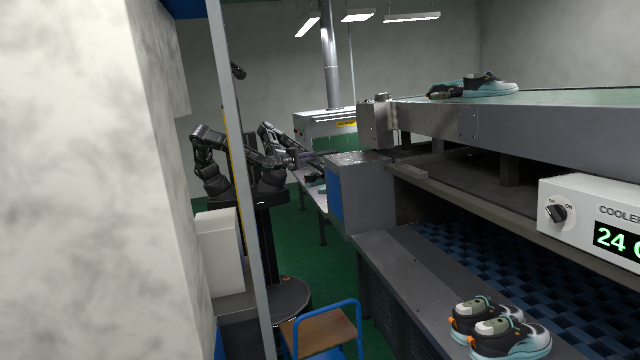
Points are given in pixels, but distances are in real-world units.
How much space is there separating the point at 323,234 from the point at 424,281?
224.9 cm

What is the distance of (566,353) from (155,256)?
1024mm

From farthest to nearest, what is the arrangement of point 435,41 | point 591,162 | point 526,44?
1. point 435,41
2. point 526,44
3. point 591,162

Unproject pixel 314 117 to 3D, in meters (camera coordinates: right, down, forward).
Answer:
(-0.050, -0.572, 3.207)

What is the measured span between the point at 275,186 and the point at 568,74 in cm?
432.1

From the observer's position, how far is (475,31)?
5764 mm

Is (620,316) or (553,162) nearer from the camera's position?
(553,162)

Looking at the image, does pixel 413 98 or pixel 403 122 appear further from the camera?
pixel 413 98

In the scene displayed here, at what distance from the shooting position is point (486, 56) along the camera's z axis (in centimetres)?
571.1

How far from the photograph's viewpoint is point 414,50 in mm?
5607

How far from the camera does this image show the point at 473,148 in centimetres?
161.3

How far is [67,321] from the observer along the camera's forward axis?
773 millimetres

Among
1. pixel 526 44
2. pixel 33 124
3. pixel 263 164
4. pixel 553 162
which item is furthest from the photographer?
pixel 526 44

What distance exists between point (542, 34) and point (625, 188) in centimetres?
500.8

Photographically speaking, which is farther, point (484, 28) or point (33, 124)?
point (484, 28)

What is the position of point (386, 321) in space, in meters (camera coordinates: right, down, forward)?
(0.357, 0.759, 1.880)

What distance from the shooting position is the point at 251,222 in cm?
111.2

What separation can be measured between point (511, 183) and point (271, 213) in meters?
3.757

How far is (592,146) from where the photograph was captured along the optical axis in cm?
75.0

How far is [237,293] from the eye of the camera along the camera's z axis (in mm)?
1288

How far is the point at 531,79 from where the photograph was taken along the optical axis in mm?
4912

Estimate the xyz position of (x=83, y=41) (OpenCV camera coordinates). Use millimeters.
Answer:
(-450, -264, 667)

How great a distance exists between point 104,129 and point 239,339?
83.8 centimetres
